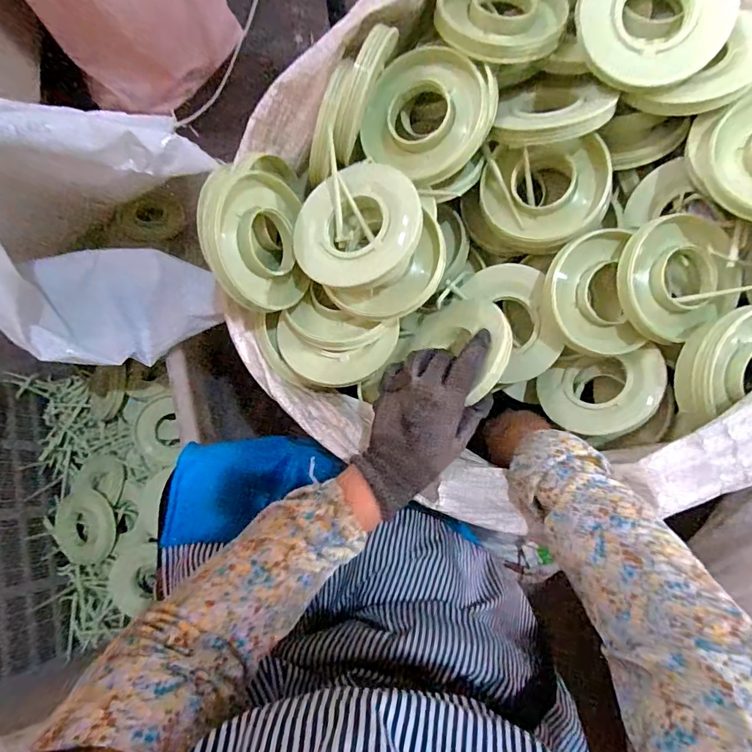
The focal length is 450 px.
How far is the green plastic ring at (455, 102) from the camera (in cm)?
45.4
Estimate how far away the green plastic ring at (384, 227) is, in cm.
43.9
